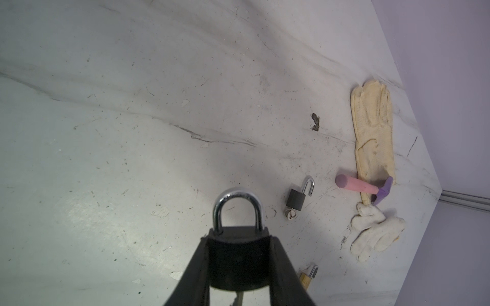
Edge to edge, how wide is the lock seen at (239, 244)?
3cm
How far does the lock seen at (239, 244) lie from the point of view of this shot?
8cm
Looking at this photo, what's the depth of the padlock seen at (295, 202)?
29cm
